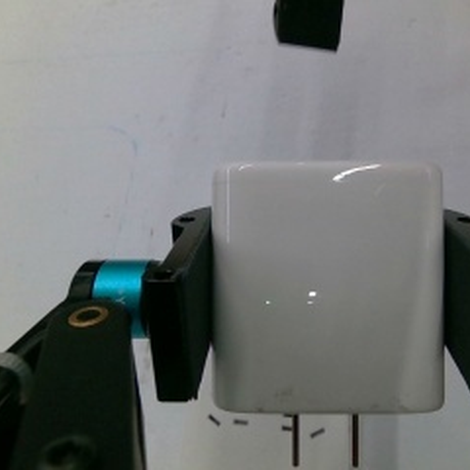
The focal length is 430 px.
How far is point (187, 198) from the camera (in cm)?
30.2
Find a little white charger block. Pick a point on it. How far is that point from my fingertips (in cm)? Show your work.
Where the fingertips would meet: at (320, 263), depth ≈ 11.4 cm
Little white charger block: at (328, 226), depth ≈ 8.3 cm
Ahead = object depth − fingertip depth = 8.3 − 11.4 = -3.1 cm
Right of the fingertips ≈ -0.1 cm
Down from the fingertips ≈ -0.9 cm
Distance = √(ahead² + right² + down²) = √((-3.1)² + (-0.1)² + (-0.9)²) = 3.2 cm
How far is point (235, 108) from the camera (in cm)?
32.6
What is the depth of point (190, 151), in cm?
31.8
